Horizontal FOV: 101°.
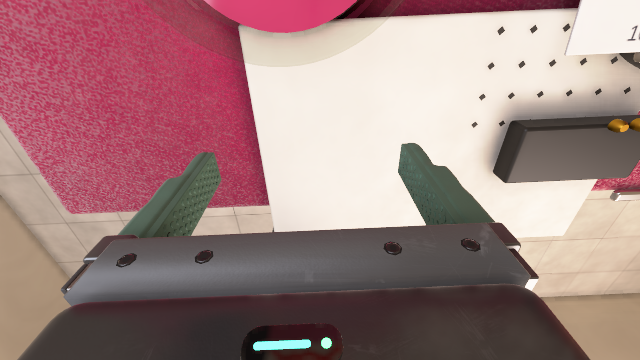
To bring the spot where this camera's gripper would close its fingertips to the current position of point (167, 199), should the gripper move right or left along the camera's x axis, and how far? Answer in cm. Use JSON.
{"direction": "left", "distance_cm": 6.0}

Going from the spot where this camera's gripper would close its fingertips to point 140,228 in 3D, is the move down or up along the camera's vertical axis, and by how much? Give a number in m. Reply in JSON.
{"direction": "down", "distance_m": 0.029}

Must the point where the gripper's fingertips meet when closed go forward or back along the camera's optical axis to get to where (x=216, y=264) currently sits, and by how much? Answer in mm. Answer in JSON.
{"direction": "back", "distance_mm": 95}

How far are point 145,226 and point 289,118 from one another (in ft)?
0.978

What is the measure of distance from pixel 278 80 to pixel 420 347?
0.351 metres

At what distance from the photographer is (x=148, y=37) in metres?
0.345

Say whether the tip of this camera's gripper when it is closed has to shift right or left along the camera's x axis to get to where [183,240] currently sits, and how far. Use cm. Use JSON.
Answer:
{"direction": "left", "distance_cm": 3.2}

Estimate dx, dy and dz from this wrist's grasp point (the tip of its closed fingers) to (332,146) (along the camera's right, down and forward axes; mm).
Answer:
(26, -40, 240)

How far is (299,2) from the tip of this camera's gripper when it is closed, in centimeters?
23.4

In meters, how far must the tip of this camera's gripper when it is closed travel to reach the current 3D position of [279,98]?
0.229

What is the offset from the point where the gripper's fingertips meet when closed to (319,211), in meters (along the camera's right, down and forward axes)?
(0.006, 0.067, 0.307)

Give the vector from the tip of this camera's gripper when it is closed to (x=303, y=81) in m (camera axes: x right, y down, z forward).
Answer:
(-0.015, -0.120, 0.189)

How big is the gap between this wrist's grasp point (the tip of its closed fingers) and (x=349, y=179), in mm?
278

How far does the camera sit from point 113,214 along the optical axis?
1480 millimetres

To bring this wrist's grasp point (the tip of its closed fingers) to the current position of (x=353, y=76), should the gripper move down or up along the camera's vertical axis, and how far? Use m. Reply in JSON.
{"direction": "up", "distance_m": 0.126}

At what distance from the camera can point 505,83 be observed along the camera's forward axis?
0.360 meters

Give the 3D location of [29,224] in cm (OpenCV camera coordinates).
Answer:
(-164.5, 25.2, 150.5)

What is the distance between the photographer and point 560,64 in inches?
13.71

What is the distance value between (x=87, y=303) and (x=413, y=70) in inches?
14.89

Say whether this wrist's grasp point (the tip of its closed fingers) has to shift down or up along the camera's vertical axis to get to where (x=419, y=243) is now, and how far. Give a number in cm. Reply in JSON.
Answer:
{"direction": "down", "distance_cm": 2.8}
